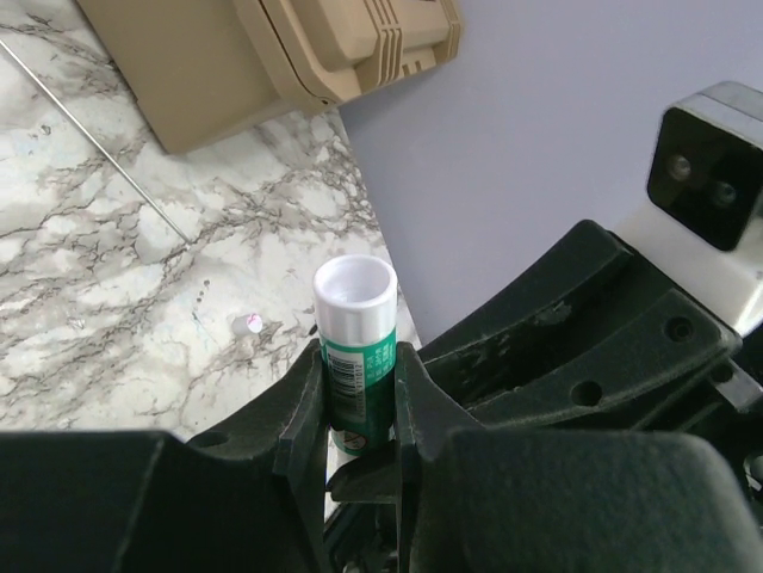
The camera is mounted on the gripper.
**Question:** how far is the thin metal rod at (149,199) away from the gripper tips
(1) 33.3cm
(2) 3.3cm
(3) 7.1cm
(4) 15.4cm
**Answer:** 1

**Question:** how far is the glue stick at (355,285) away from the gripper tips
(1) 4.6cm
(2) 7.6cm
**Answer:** 1

